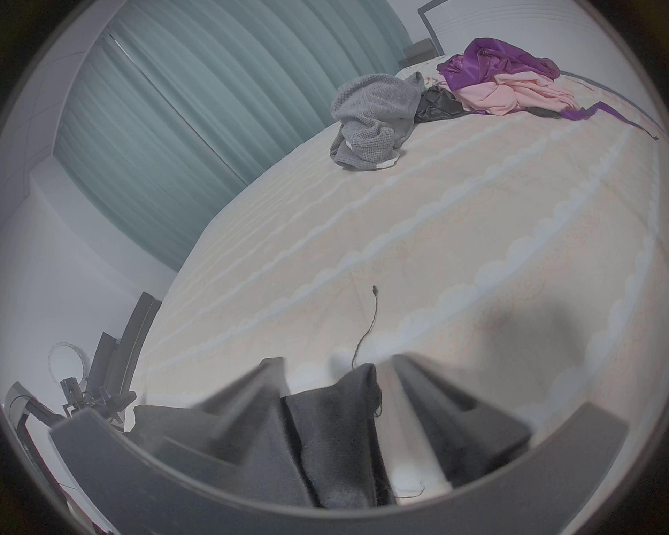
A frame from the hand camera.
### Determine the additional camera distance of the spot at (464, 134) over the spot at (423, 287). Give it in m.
0.070m.

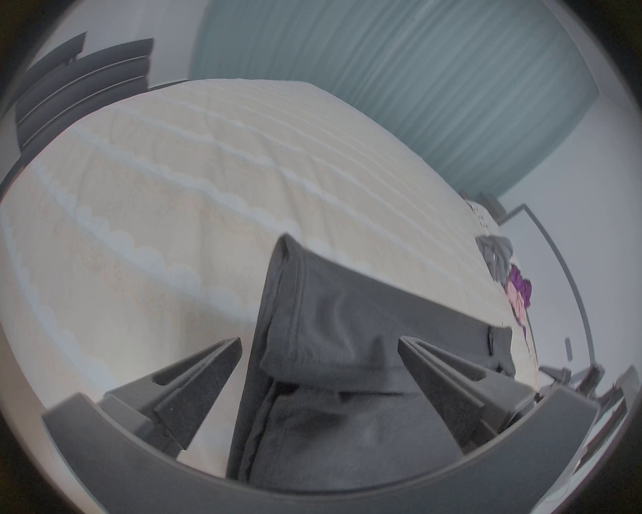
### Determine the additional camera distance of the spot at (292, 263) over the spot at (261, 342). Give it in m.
0.033m.

